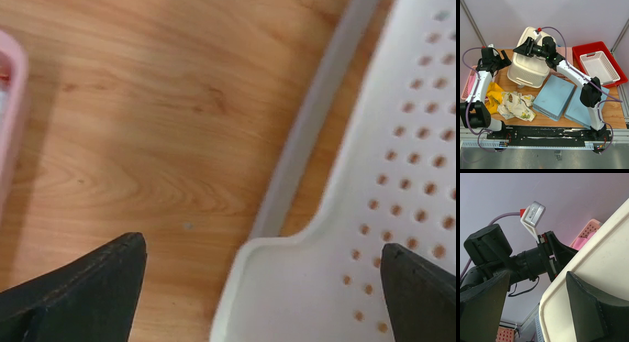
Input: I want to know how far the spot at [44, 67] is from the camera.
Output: Approximately 0.327m.
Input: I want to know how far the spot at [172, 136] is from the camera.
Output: Approximately 0.349m.
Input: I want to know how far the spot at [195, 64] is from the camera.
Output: Approximately 0.358m.
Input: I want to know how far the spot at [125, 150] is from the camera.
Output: Approximately 0.338m.
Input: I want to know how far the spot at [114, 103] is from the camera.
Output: Approximately 0.338m.
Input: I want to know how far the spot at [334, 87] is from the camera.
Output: Approximately 0.391m.
